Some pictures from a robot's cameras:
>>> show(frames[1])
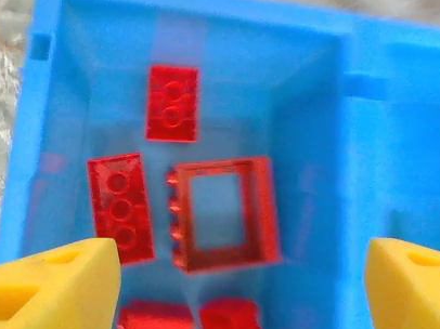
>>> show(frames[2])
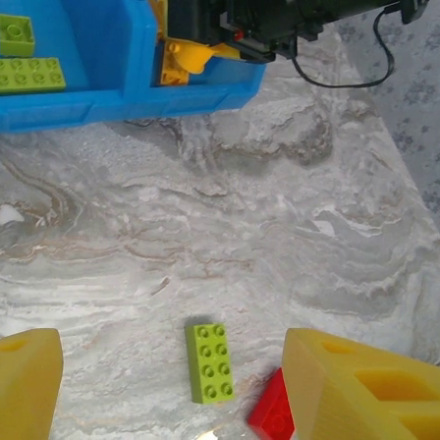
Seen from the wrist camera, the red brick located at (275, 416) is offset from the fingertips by 9.3 centimeters right.
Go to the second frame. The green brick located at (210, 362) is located 26.2 centimeters from the end effector's fingertips.
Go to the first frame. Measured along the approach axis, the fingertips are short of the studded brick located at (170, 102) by 17.3 centimeters.
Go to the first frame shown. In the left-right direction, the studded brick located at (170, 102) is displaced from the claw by 4.4 centimeters left.
